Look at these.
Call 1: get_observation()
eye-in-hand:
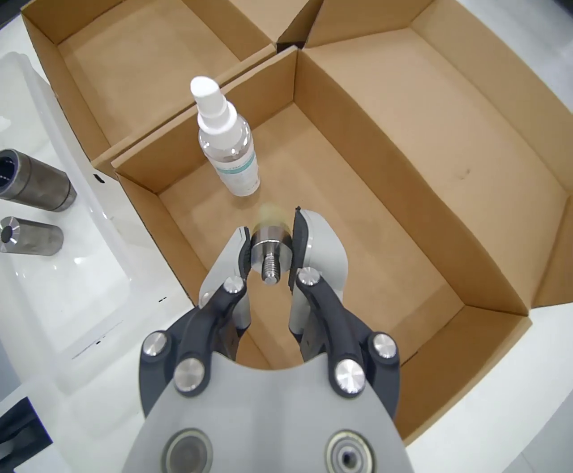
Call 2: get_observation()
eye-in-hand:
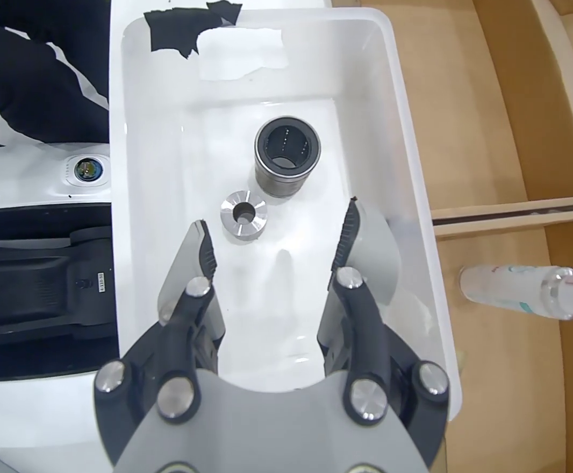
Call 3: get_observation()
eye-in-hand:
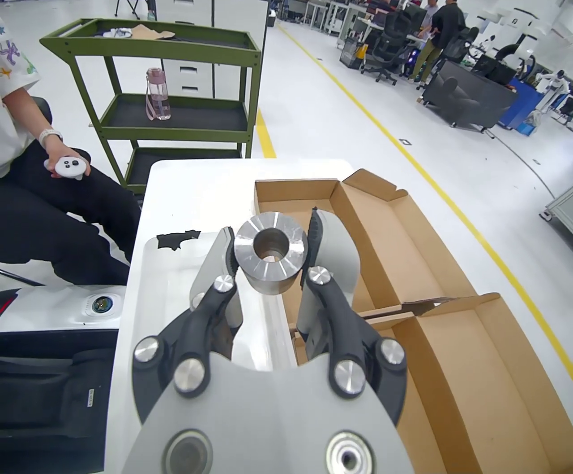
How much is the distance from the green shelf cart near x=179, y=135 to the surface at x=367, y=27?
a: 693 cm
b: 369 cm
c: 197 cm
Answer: b: 369 cm
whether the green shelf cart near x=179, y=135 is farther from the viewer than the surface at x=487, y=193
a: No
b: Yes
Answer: a: No
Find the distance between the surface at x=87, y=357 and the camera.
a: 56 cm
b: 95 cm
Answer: a: 56 cm
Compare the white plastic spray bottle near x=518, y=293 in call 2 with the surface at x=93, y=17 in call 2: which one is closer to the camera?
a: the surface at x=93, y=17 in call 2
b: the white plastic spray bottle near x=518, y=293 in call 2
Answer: b: the white plastic spray bottle near x=518, y=293 in call 2
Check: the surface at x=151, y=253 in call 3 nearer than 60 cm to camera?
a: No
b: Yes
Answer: b: Yes
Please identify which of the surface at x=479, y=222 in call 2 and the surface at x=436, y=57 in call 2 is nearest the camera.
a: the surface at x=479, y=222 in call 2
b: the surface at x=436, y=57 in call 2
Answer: a: the surface at x=479, y=222 in call 2
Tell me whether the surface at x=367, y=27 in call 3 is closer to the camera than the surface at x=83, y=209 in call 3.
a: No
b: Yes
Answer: a: No
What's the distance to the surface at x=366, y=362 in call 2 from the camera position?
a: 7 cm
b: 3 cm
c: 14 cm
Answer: a: 7 cm
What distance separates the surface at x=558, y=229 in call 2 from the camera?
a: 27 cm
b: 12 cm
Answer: a: 27 cm
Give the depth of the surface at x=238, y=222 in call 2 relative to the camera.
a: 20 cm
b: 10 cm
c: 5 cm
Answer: a: 20 cm
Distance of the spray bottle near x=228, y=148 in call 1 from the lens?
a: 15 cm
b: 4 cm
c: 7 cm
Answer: a: 15 cm
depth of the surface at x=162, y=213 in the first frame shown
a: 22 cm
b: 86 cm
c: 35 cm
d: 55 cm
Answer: a: 22 cm
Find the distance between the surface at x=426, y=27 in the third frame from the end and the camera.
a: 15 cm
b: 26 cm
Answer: b: 26 cm
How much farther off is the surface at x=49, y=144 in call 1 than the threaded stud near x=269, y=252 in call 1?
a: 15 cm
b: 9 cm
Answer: a: 15 cm
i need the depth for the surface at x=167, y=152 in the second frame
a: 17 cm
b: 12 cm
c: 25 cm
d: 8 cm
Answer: c: 25 cm
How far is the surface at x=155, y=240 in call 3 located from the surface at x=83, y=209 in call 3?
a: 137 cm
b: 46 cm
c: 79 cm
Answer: b: 46 cm
